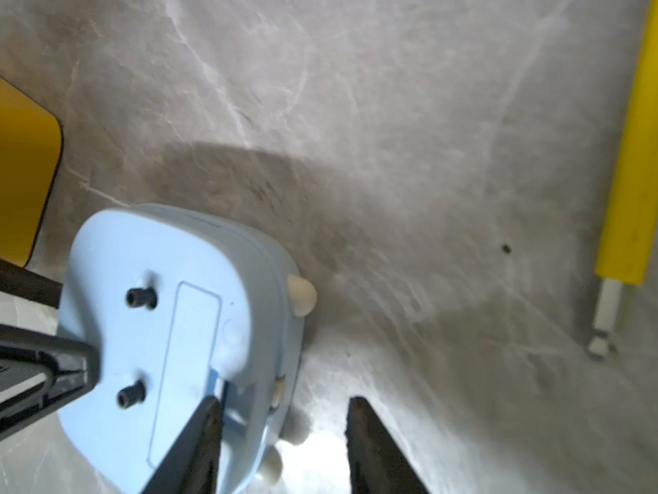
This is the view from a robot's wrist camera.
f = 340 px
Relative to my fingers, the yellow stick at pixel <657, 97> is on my right.
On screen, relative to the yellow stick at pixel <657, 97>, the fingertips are lower.
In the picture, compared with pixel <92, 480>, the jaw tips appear higher.
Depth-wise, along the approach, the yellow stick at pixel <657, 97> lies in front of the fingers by 24 mm.
